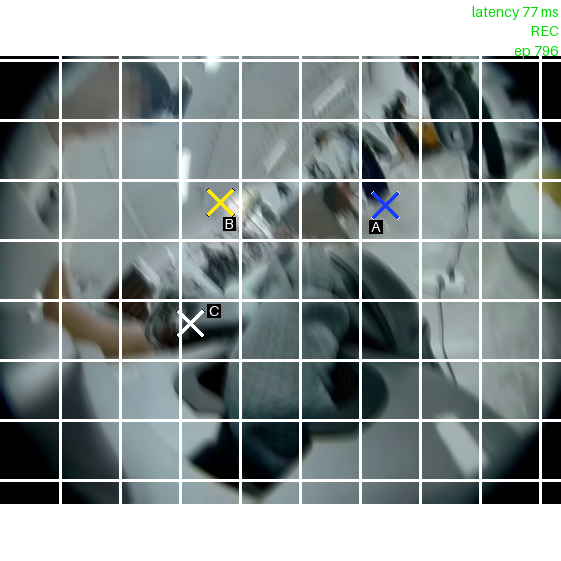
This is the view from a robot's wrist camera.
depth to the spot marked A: 1.30 metres.
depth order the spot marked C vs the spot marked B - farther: The spot marked B.
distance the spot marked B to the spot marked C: 4.56 metres.
